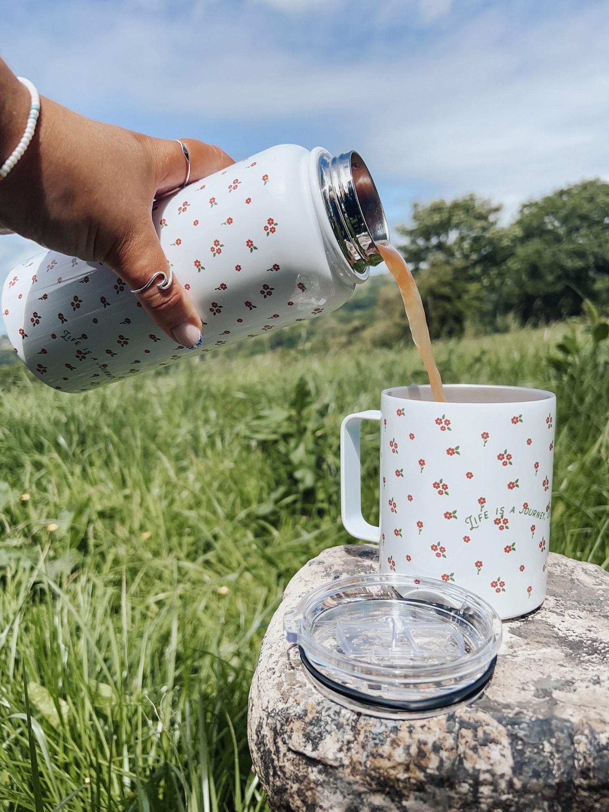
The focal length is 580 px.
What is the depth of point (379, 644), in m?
0.244
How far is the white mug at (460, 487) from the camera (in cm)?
26.8
